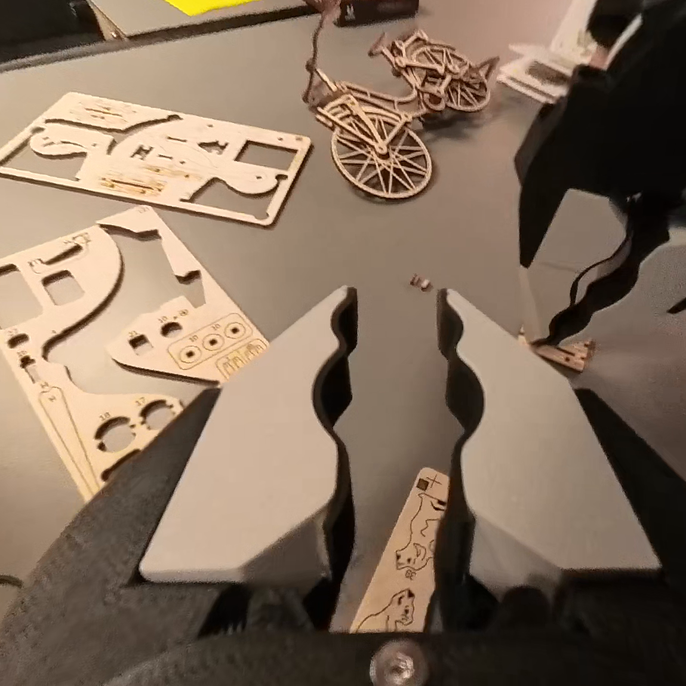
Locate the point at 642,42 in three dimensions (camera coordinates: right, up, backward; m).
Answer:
(0.070, 0.070, -0.103)

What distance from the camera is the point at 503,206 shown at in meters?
0.301

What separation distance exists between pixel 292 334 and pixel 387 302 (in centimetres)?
14.3

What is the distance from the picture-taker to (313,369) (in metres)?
0.101

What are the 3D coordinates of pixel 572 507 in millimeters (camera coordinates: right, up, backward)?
(35, -25, -68)

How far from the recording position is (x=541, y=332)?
204mm

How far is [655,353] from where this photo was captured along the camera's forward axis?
23.2 centimetres

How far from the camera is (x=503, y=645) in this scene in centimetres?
5.0

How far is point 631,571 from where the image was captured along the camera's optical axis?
5.9 cm

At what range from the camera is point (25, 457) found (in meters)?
0.203

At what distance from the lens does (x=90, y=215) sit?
0.283m

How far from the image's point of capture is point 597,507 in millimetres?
67

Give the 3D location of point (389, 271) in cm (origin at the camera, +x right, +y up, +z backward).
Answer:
(2.9, 3.9, -26.4)
